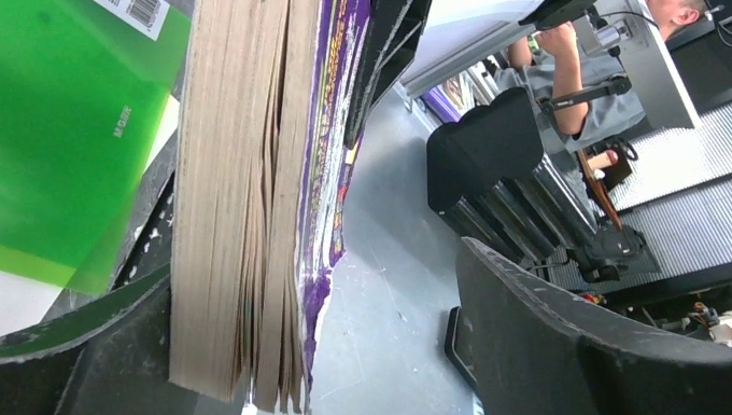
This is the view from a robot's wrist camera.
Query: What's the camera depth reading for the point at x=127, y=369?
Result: about 0.081 m
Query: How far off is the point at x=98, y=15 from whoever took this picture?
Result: about 0.312 m
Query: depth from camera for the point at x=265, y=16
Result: about 0.096 m
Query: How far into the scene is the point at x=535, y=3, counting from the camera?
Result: about 0.500 m
